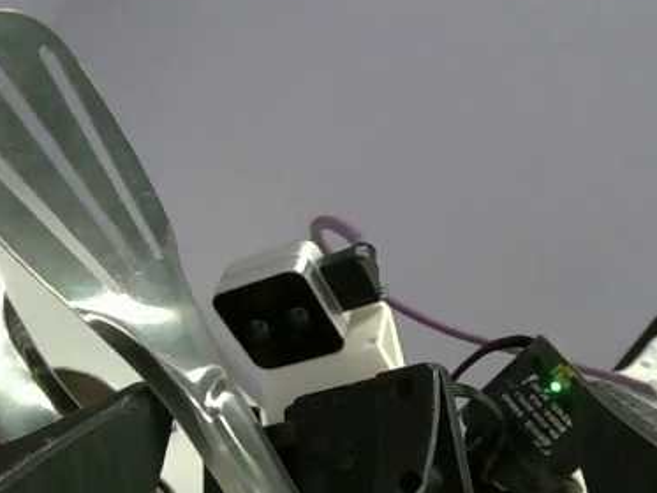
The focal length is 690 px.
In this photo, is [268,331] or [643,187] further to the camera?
[643,187]

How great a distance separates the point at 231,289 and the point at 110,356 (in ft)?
1.772

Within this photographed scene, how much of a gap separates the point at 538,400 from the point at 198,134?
28.01 inches

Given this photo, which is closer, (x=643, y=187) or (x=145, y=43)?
(x=643, y=187)

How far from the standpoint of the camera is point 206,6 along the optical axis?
897 millimetres

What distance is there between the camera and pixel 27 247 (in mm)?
127

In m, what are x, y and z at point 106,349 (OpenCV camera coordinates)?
(-0.241, 0.114, 0.768)

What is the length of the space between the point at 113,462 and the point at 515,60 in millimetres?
772

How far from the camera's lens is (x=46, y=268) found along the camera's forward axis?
0.129 meters

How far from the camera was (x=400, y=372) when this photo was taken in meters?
0.235

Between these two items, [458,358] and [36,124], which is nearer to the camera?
[36,124]

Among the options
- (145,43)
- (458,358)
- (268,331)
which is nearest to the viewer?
(268,331)

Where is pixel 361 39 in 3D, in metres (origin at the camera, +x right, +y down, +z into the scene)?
(0.042, -0.245, 0.851)

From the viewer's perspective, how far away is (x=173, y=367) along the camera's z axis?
14.6cm

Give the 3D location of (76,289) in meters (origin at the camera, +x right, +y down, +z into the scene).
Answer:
(-0.046, 0.008, 0.131)

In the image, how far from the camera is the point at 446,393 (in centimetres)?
23.1

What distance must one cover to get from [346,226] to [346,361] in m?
0.603

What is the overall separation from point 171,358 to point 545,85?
74.1cm

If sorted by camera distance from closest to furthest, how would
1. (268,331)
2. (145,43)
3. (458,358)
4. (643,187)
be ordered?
(268,331) < (643,187) < (458,358) < (145,43)

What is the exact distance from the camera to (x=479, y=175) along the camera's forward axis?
2.713 ft

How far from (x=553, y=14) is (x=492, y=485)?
64.1 cm

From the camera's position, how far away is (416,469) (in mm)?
205

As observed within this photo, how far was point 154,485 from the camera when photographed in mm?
138
